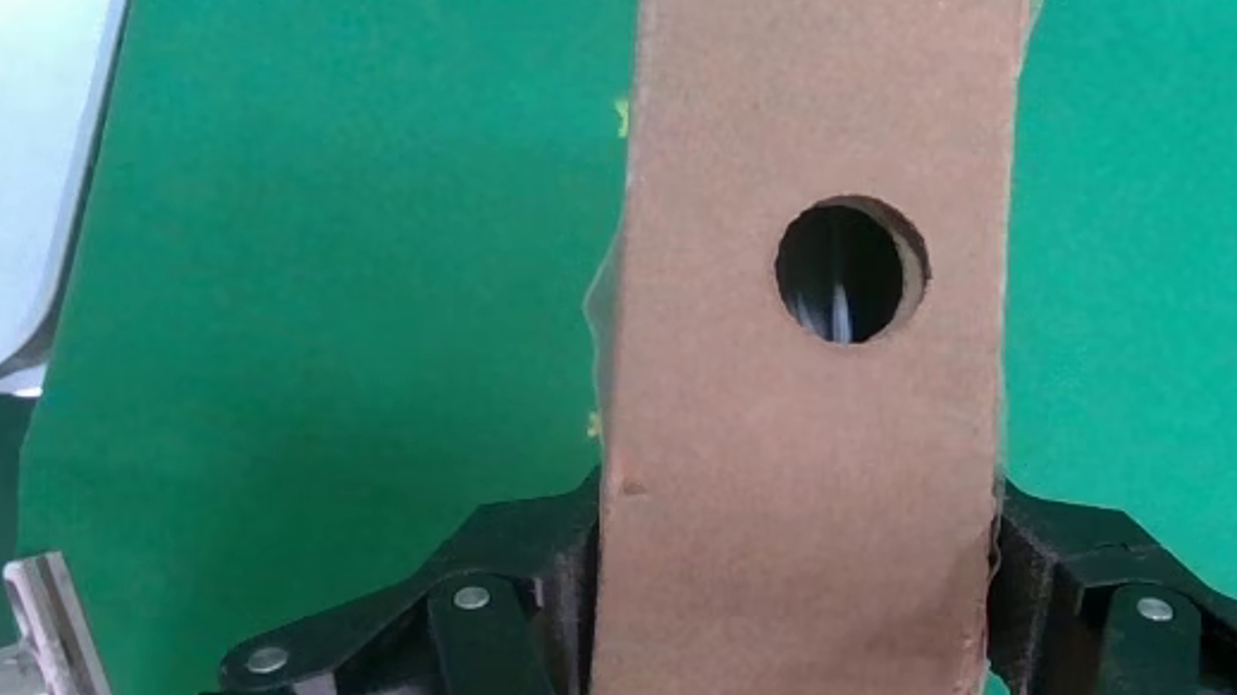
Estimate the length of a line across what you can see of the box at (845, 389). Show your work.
Physical span ≈ 5.0 cm
Edges: (611, 374), (1000, 399)
Span in the image = √((1000 − 611)² + (399 − 374)²) = 390 px
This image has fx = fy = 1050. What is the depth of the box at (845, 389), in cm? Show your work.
Distance from the camera = focal length × physical span ÷ span in the image = 1050 × 5.0 ÷ 390 = 13.5 cm
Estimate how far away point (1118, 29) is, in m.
0.419
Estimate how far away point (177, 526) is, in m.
0.397
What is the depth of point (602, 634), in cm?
13.1
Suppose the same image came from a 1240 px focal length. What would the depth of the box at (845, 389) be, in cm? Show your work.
Distance from the camera = focal length × physical span ÷ span in the image = 1240 × 5.0 ÷ 390 = 15.9 cm
